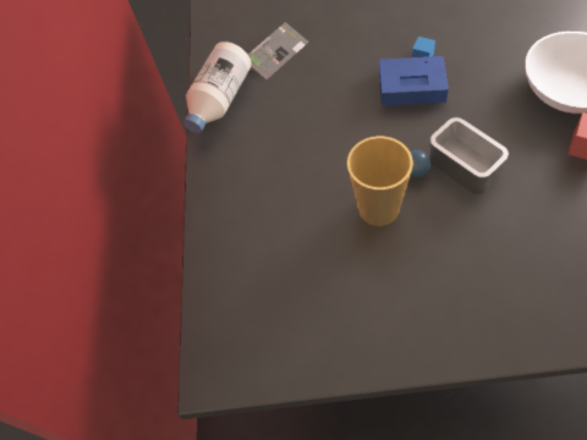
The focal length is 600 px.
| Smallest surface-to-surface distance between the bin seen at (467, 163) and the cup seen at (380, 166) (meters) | 0.077 |
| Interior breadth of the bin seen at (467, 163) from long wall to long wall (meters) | 0.053 |
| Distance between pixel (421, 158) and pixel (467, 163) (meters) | 0.080 |
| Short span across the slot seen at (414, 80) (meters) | 0.020 |
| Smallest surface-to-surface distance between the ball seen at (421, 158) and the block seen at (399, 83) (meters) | 0.111 |
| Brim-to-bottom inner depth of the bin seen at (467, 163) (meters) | 0.039 |
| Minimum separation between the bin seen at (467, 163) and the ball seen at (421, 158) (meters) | 0.007 |
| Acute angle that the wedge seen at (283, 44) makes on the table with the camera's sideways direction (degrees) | 49 |
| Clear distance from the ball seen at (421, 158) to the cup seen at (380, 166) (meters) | 0.034 |
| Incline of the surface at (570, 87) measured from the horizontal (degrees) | 0 |
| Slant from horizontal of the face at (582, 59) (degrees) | 40 |
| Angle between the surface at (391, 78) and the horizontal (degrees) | 0 |
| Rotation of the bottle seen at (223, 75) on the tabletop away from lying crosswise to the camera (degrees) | 69 |
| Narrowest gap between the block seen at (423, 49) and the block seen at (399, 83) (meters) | 0.009 |
